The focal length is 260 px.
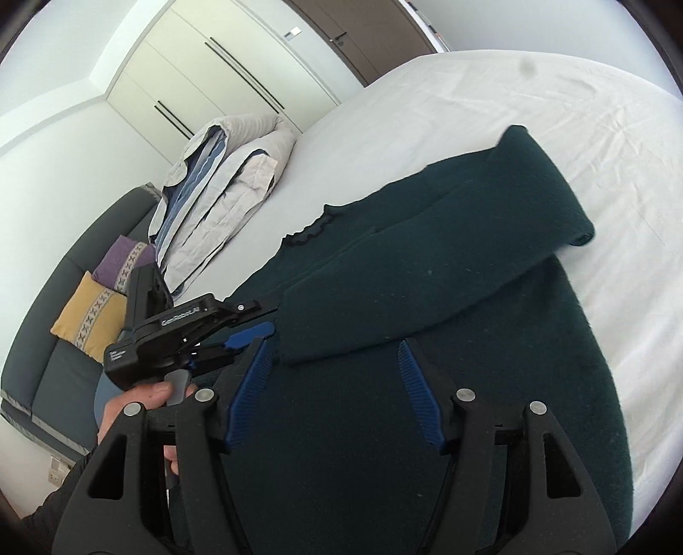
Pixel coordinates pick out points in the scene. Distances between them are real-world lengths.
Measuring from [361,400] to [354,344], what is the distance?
48mm

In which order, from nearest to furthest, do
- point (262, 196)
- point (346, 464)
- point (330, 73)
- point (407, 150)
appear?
point (346, 464)
point (407, 150)
point (262, 196)
point (330, 73)

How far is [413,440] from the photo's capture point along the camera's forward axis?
0.129 meters

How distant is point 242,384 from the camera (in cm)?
8.6

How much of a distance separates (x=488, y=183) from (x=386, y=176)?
0.191m

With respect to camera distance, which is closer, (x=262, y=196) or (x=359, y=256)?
(x=359, y=256)

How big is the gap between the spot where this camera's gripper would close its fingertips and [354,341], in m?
0.081

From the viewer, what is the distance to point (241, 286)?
0.448 metres

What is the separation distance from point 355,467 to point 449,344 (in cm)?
10.1

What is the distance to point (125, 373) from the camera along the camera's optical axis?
152mm

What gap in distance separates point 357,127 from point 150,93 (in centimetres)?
238.5

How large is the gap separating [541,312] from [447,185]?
162 millimetres

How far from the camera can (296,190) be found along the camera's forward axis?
61.4 centimetres

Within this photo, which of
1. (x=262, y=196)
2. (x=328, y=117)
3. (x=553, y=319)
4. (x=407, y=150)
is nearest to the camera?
(x=553, y=319)

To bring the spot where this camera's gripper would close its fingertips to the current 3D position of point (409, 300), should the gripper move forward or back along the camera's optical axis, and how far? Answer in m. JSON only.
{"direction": "forward", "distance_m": 0.066}

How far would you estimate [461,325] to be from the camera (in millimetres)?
154

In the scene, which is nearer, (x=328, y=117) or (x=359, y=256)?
(x=359, y=256)

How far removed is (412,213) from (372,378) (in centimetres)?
16.1

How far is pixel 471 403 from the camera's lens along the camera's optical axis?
6.8 cm

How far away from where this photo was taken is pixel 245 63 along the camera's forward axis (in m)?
1.525

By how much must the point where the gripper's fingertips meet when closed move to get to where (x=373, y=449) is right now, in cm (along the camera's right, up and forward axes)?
(2.4, -7.4, 1.1)

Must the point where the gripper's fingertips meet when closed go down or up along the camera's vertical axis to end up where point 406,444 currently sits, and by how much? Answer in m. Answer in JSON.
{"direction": "down", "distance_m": 0.065}

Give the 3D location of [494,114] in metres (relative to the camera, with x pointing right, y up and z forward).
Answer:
(0.227, 0.227, 0.271)

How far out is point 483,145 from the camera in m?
0.257

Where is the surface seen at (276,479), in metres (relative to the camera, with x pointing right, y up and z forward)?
(-0.047, -0.168, 0.165)

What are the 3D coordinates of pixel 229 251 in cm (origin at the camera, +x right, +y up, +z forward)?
(-29.5, 6.6, 70.1)
